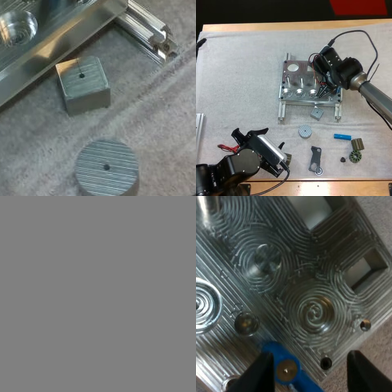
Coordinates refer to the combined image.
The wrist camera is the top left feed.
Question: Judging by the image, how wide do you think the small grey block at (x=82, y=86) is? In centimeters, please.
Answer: Roughly 4.2 centimeters.

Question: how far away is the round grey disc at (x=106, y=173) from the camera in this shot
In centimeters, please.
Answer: 37.7 centimeters.

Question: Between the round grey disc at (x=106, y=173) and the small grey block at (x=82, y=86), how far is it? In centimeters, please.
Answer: They're about 8.3 centimeters apart.

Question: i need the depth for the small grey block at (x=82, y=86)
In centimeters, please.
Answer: 42.1 centimeters from the camera.

